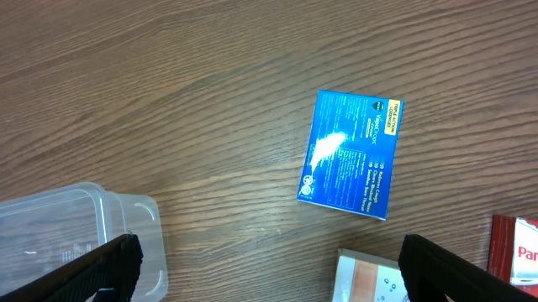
1. Viewed in portrait after an anticlockwise quarter-turn, does the blue box at (x=353, y=155) lie toward the bottom or top?
A. top B. bottom
A.
2. If the red packet at (x=517, y=247) were removed, would the number of items to the left of the gripper, from the camera's view, go down?
A. no B. yes
A.
3. If the left side of the image is trimmed away right up to the gripper, is the red packet at (x=517, y=247) removed?
A. yes B. no
B.
